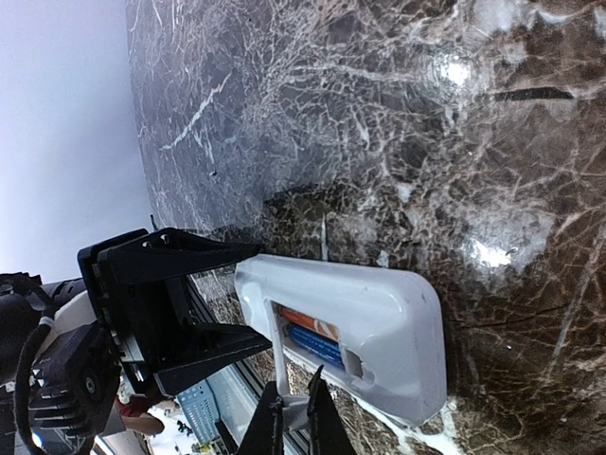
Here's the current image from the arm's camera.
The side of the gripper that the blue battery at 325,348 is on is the right.
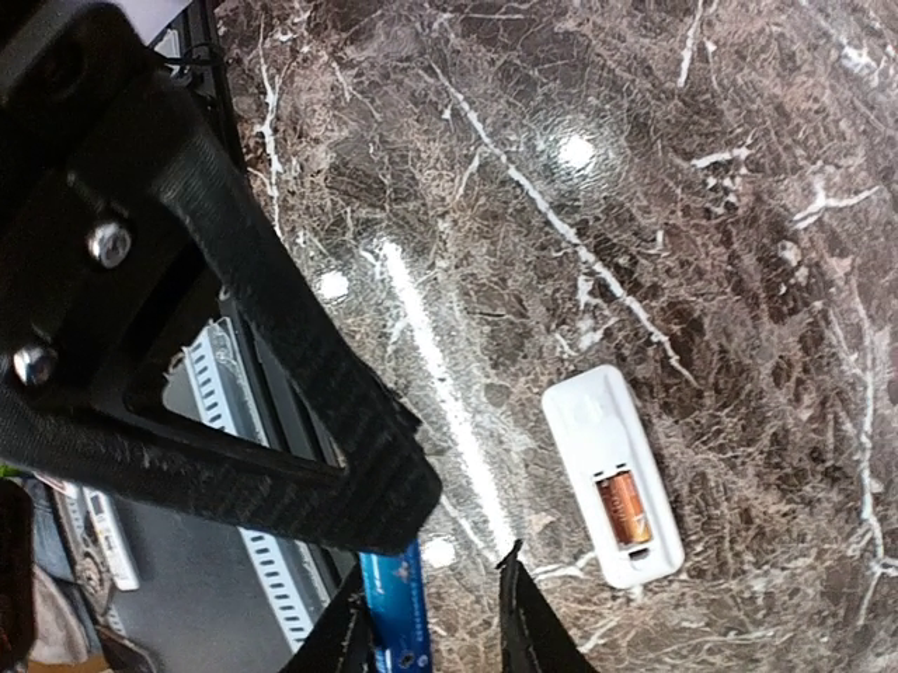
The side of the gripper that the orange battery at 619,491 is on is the right.
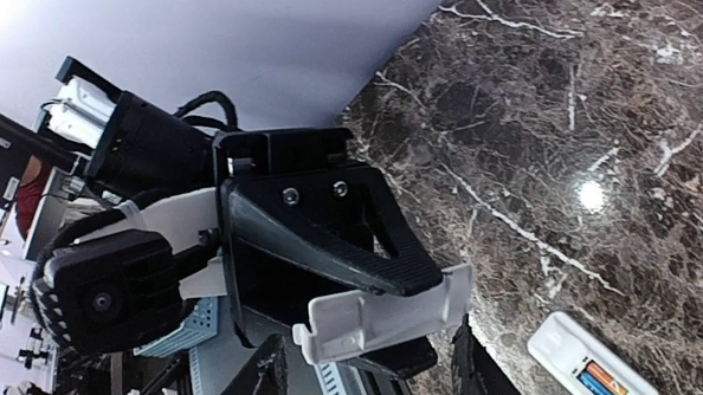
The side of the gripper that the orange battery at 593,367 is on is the right.
